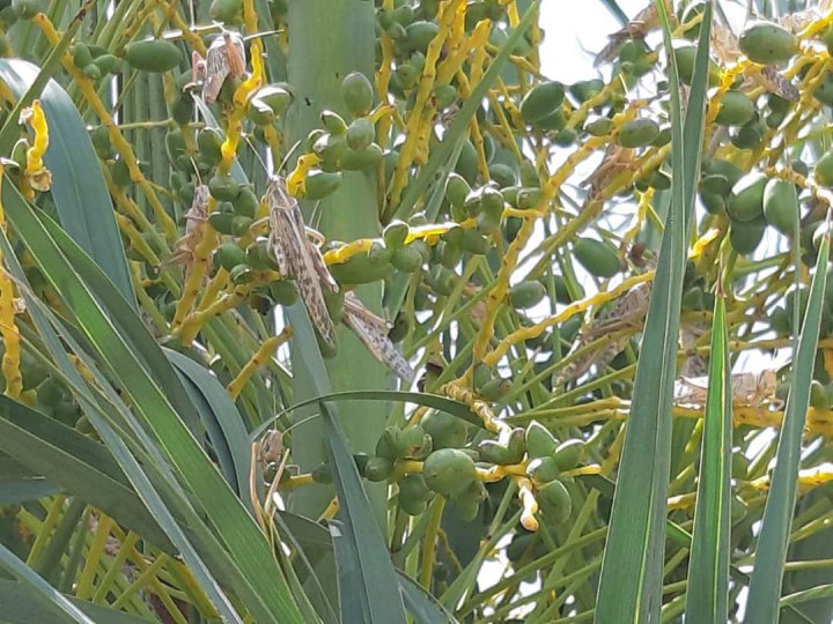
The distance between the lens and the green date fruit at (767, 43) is seventy-nine centimetres.
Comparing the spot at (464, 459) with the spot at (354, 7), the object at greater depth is the spot at (354, 7).
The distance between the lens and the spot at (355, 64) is ninety-one centimetres.
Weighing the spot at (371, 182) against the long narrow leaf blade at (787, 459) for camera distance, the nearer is the long narrow leaf blade at (787, 459).
